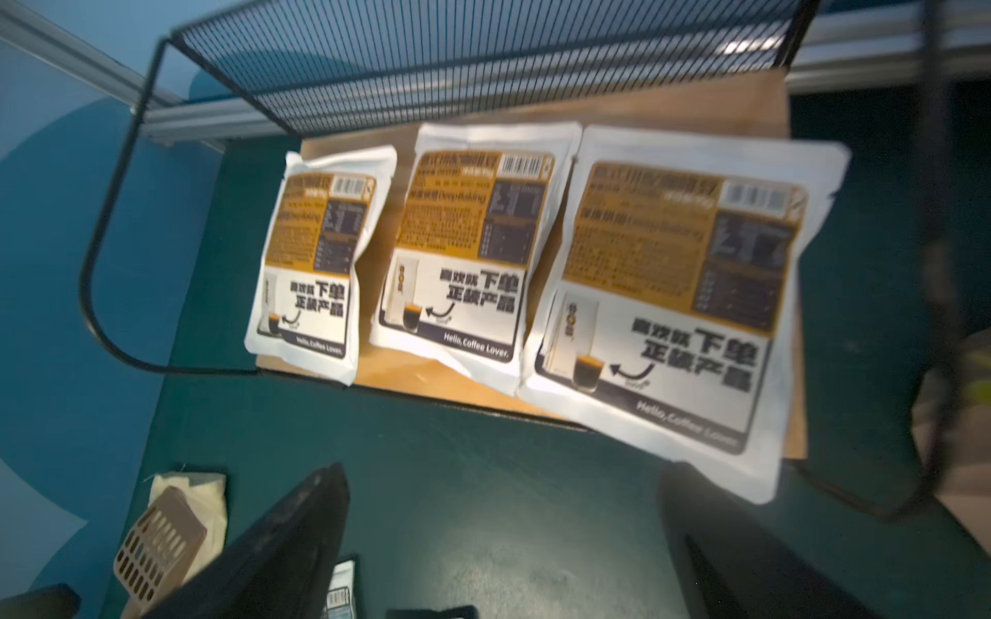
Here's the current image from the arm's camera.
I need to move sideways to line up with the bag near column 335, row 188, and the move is 9.2 centimetres left.
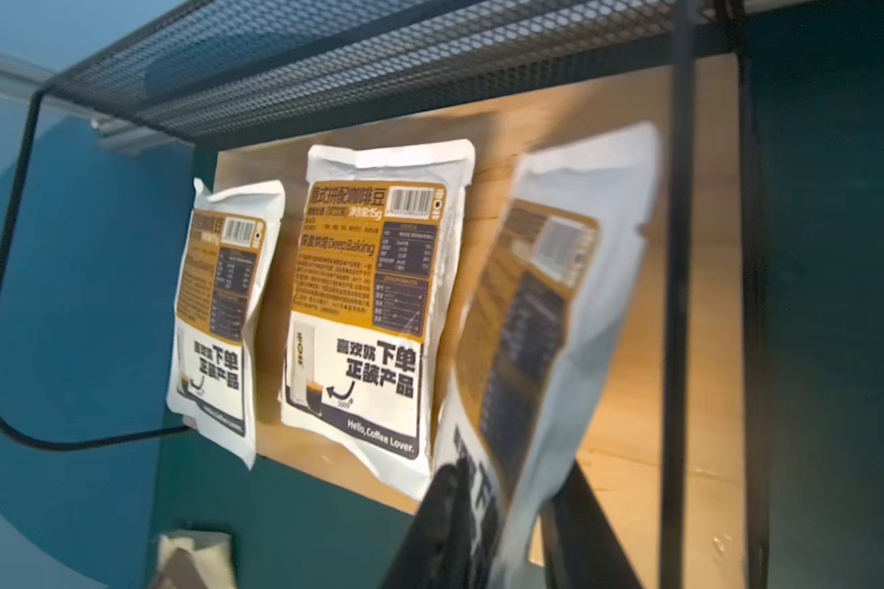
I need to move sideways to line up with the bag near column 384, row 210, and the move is 4.7 centimetres left.
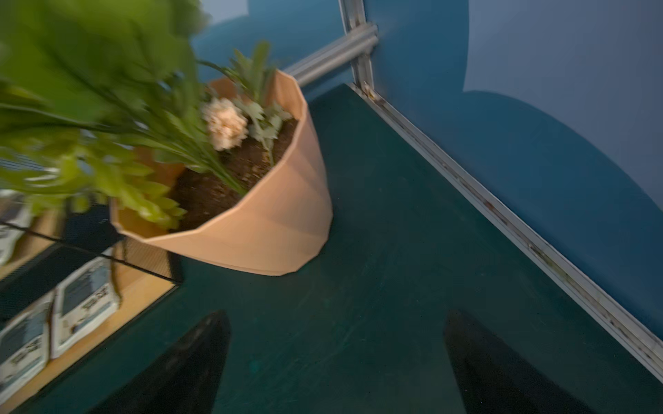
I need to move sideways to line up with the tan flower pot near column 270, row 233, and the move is 5.7 centimetres left.
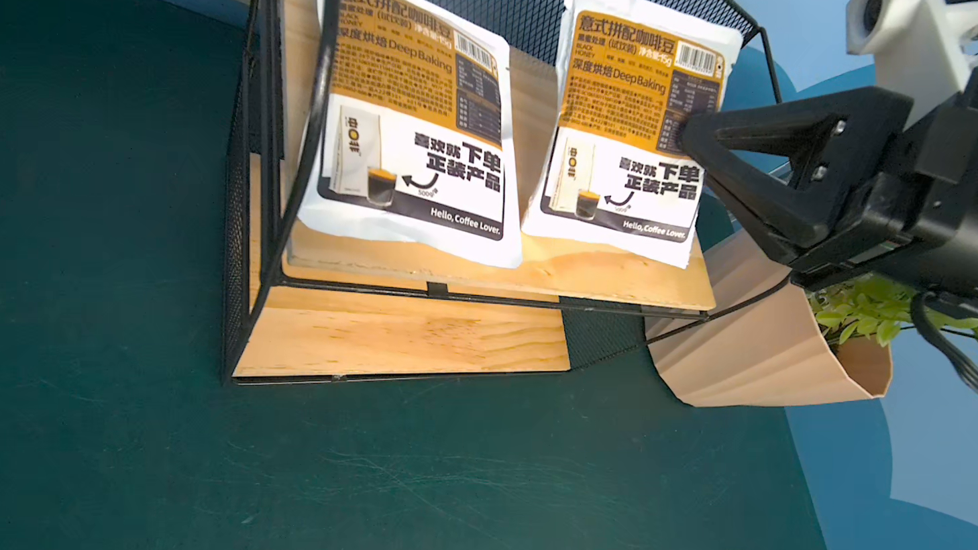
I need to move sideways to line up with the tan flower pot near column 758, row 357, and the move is 23.2 centimetres right.
